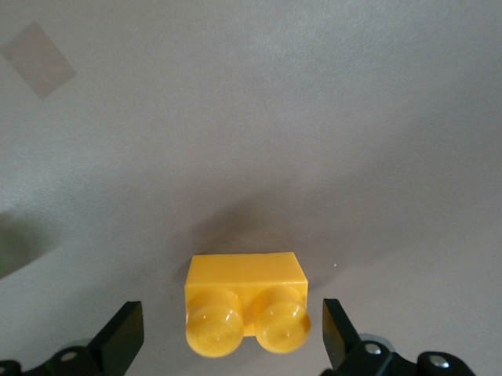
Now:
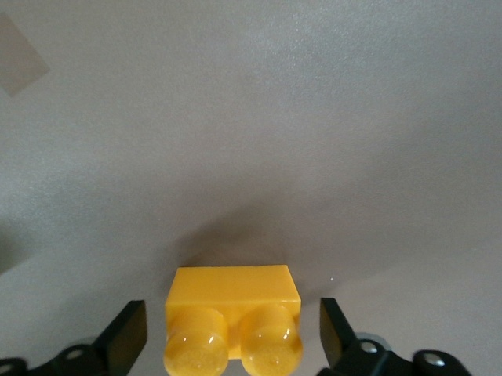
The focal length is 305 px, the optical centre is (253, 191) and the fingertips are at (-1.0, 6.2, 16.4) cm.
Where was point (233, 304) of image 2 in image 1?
[247, 286]
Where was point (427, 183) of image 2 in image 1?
[423, 175]
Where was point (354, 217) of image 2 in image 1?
[355, 207]
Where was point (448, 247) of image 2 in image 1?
[443, 235]
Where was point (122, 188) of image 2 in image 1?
[142, 181]
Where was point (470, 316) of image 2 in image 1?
[464, 299]
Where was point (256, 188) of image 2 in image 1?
[264, 181]
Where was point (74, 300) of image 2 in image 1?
[97, 286]
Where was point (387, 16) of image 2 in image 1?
[384, 21]
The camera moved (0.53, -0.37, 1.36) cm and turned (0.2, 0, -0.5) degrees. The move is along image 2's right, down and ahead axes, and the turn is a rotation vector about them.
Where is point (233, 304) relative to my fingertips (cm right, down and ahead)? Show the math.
Same point in image 1: (247, 286)
Lens distortion: small
Corrected for the turn = (247, 286) rotated by (-0.2, 0, 0.5) degrees = (246, 287)
Parallax in y = 287 - 304 = -17 px
Pixels from centre = 287 - 191 = 96 px
Depth = (focal length * move down - pixels from centre * move ahead) / parallax = (305 * (-0.37) - 96 * 1.36) / (-17) = (-112.85 - 130.56) / (-17) = -243.41 / (-17) = 14.3 cm
Right of the camera = (x - centre x) * depth / focal length = (233 - 253) * 14.3 / 305 = -0.9 cm
Down from the camera = (y - centre y) * depth / focal length = (304 - 191) * 14.3 / 305 = 5.3 cm
From the fingertips = (right, down, depth) - fingertips = (-0.9, 5.3, 14.3) - (-1.0, 6.2, 16.4) = (0.1, -0.9, -2.1) cm
Between the fingers? maybe
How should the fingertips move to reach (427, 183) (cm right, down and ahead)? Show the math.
Same point in image 1: (423, 175)
Lens distortion: small
Corrected for the turn = (423, 175) rotated by (-0.2, 0, 0.5) degrees = (423, 178)
Parallax in y = 178 - 183 = -5 px, too small to triangulate
Depth: about 17.2 cm
Right of the camera = (x - centre x) * depth / focal length = (427 - 253) * 17.2 / 305 = 9.8 cm
Down from the camera = (y - centre y) * depth / focal length = (183 - 191) * 17.2 / 305 = -0.5 cm
From the fingertips = (right, down, depth) - fingertips = (9.8, -0.5, 17.2) - (-1.0, 6.2, 16.4) = (10.8, -6.7, 0.8) cm
Between the fingers? no
